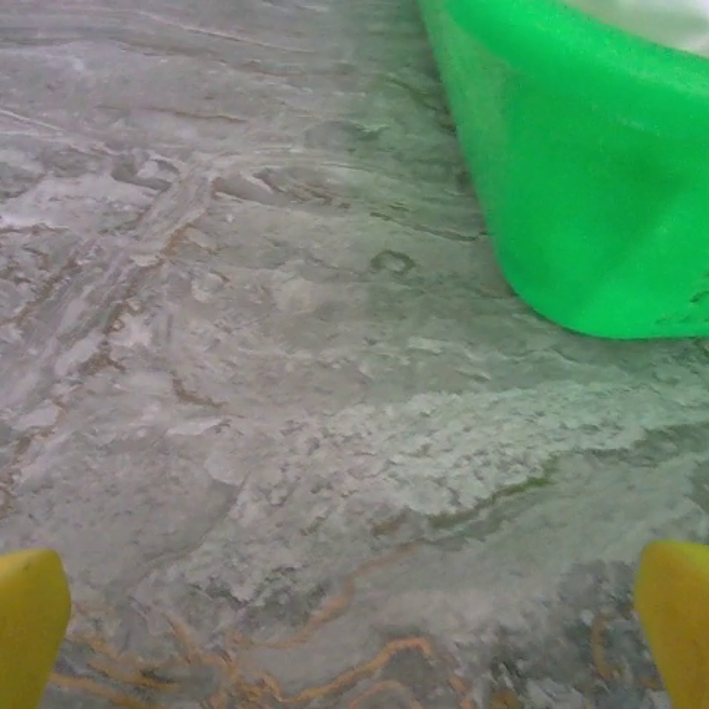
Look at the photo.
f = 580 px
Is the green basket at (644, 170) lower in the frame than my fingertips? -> no
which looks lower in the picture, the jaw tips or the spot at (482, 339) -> the jaw tips
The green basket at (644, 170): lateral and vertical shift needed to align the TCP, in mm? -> right by 56, then up by 57
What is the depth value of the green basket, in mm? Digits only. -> 108
